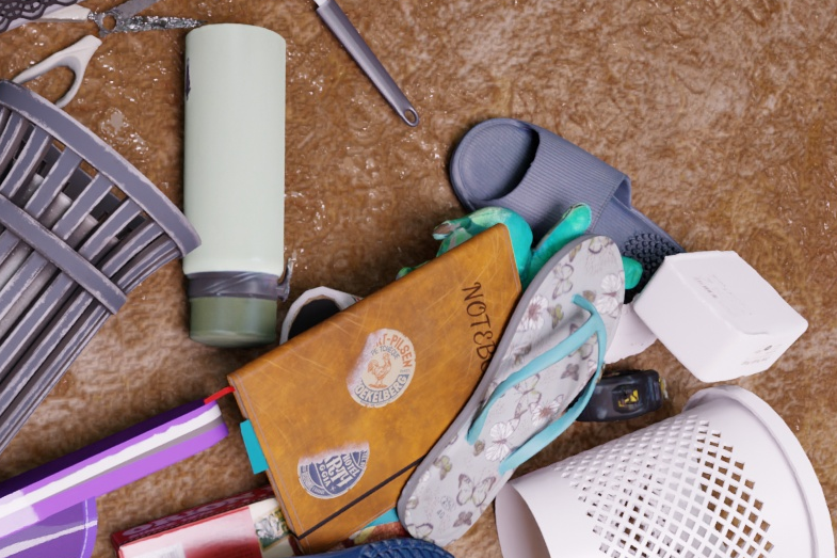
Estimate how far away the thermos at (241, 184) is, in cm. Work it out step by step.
Opposite edges: (235, 23), (235, 347)
True size parallel to the image plane ≈ 24.3 cm
Size in pixels = 347 − 23 = 324 px
Focal length ≈ 980 px
Depth = focal length × true size / size in pixels = 980 × 24.3 / 324 = 73.5 cm
